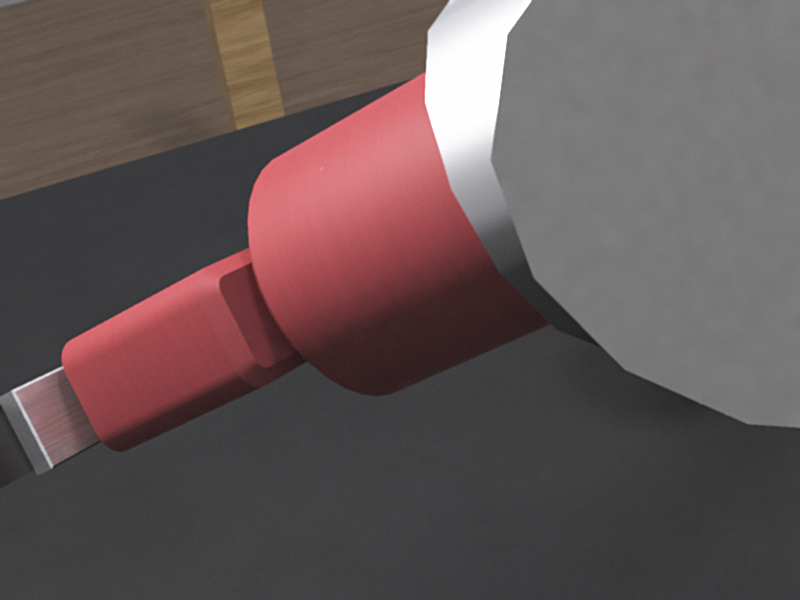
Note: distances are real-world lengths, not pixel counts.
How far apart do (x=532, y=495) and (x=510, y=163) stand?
1.165 ft

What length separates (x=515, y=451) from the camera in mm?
661

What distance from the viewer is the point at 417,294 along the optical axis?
0.36 meters

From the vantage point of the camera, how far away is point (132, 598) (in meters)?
0.62

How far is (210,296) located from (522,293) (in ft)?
0.24

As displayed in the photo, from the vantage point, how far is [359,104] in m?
0.95

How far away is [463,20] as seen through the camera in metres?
0.34

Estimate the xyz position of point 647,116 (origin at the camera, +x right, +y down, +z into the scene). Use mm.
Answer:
(41, -30, 283)

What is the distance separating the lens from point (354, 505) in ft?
2.12

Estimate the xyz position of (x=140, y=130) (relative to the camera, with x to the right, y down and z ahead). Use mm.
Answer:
(-378, -247, 2482)

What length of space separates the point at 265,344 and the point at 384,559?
258mm

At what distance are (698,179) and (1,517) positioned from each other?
45.2 cm

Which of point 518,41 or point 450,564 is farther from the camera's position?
point 450,564

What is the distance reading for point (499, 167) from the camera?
0.975 ft

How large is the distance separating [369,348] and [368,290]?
0.053 feet

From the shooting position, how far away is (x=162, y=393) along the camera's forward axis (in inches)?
15.03

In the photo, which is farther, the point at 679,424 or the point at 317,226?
the point at 679,424

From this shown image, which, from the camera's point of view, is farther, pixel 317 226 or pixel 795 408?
pixel 317 226

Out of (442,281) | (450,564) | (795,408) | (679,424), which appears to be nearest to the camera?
(795,408)

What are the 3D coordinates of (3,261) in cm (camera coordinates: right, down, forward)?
(-19.9, -1.9, 85.6)

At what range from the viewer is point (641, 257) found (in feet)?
0.98

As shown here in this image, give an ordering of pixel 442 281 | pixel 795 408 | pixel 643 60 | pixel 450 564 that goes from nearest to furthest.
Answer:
pixel 643 60, pixel 795 408, pixel 442 281, pixel 450 564

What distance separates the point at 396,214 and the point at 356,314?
26 mm
